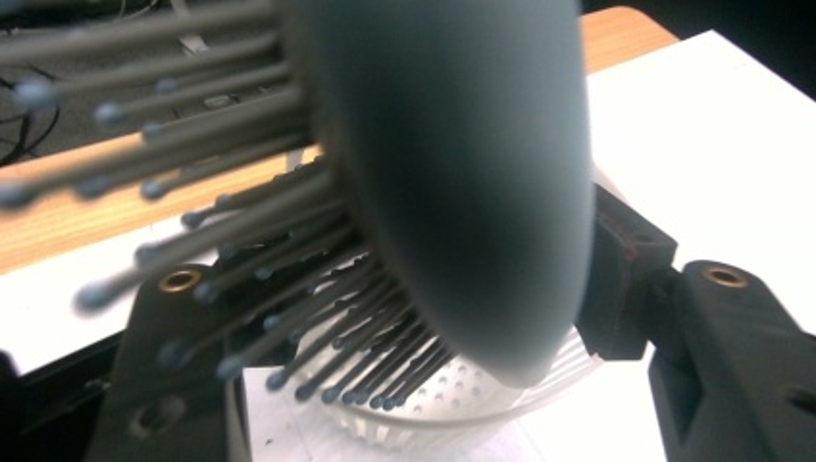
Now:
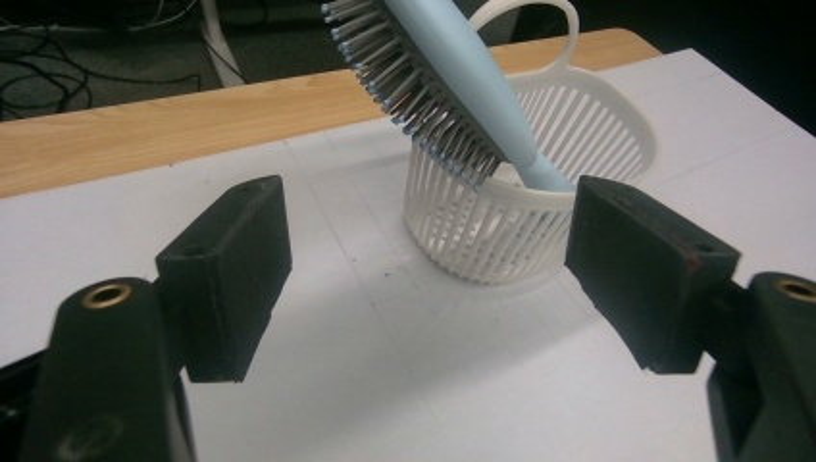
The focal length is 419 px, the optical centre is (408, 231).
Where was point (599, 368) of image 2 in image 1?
out of view
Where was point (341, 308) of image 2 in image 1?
out of view
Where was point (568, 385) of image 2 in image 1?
out of view
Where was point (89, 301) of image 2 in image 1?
on the gripper
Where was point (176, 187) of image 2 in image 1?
out of view
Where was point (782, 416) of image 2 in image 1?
on the gripper
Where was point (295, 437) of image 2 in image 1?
out of view
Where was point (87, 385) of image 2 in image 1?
on the gripper
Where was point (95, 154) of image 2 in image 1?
out of view
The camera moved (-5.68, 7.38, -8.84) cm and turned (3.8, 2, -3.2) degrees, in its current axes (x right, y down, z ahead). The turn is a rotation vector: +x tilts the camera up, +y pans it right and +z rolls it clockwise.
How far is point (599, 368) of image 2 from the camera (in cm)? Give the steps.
Match in image 1: out of view, so can't triangulate
Depth ≈ 24.8 cm
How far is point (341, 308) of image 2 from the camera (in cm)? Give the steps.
Match in image 1: out of view, so can't triangulate
Depth ≈ 24.3 cm
